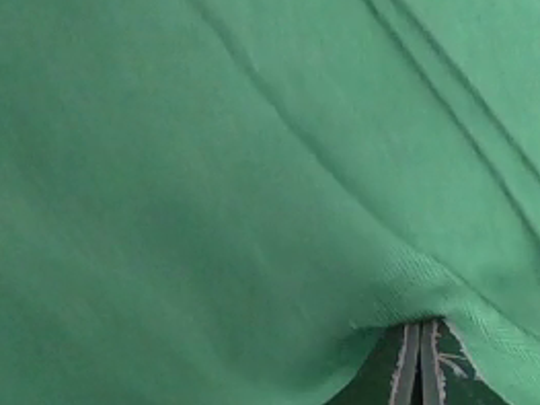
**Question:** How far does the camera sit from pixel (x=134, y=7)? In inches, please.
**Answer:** 6 in.

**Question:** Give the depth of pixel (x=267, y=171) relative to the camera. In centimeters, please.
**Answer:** 15 cm.

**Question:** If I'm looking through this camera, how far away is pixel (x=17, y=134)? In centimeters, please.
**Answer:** 15 cm.

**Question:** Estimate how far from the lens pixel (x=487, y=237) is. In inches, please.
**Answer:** 6 in.

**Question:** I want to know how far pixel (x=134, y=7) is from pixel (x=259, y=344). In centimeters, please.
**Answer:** 6 cm.

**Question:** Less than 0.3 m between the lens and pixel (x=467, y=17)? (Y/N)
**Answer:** Y.

